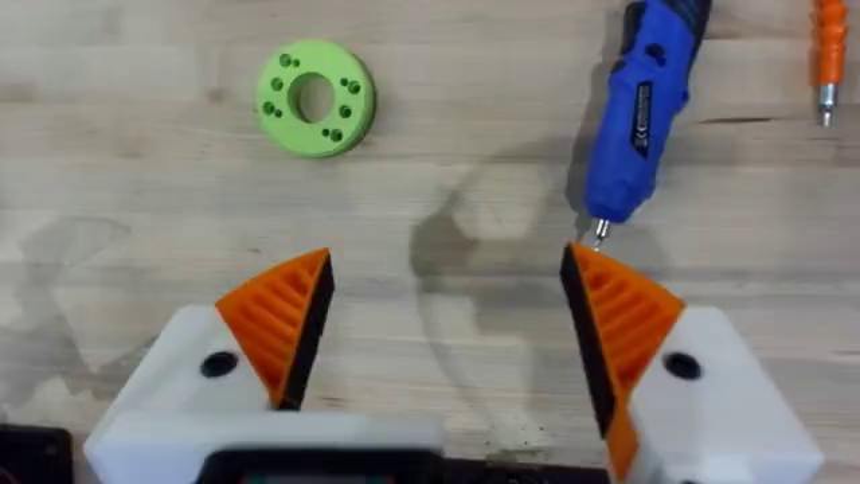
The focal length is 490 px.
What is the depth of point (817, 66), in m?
0.352
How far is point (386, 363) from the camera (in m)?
0.409
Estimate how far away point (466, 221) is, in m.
0.390
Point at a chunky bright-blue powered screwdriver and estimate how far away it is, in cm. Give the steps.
Position in the image: (664, 22)
Endpoints: (605, 112), (669, 128)
Size in the image = sqrt((669 - 605)^2 + (128 - 112)^2) = 66 px
Actual size ≈ 4.4 cm
Depth = focal length * actual size / size in the image = 490 * 4.4 / 66 = 32.7 cm
